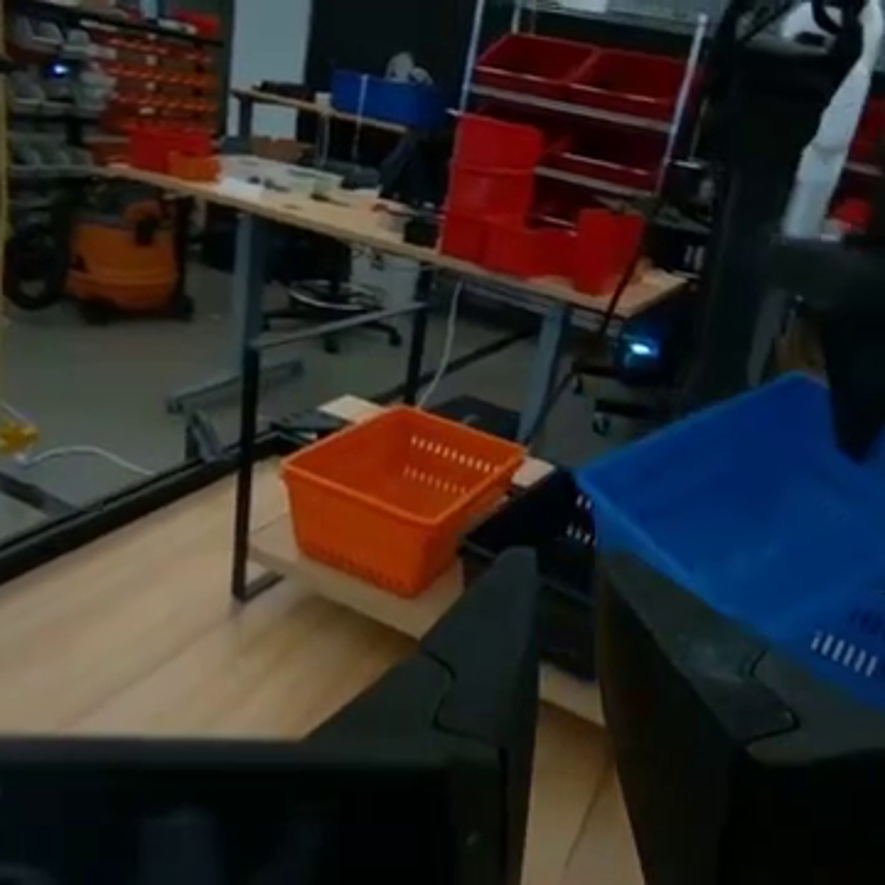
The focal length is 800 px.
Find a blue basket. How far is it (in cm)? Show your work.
Location: (787, 529)
Edge pixels: (744, 396), (832, 607)
Span in pixels = √((832 − 744)² + (607 − 396)²) = 229 px
True span ≈ 11.3 cm
Depth = focal length × true span ÷ span in pixels = 800 × 11.3 ÷ 229 = 39.5 cm
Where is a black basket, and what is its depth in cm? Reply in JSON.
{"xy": [542, 519], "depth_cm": 52.8}
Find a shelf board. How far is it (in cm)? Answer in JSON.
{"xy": [522, 99], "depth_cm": 348.6}
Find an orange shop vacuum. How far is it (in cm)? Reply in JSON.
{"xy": [99, 254], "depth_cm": 340.0}
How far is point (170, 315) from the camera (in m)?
3.670
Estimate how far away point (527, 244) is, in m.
2.145
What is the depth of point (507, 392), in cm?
347.5
